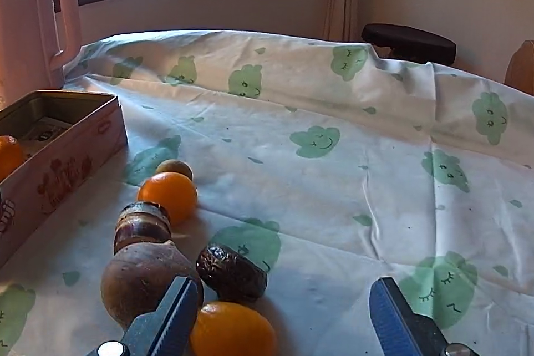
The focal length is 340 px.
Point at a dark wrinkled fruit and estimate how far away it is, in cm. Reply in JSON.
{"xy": [223, 268], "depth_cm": 15.7}
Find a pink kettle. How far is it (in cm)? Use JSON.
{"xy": [20, 41], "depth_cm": 34.8}
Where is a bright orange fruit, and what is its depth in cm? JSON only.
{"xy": [1, 156], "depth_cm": 22.9}
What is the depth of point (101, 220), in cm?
21.5
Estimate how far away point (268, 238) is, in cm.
21.3
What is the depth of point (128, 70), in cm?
42.1
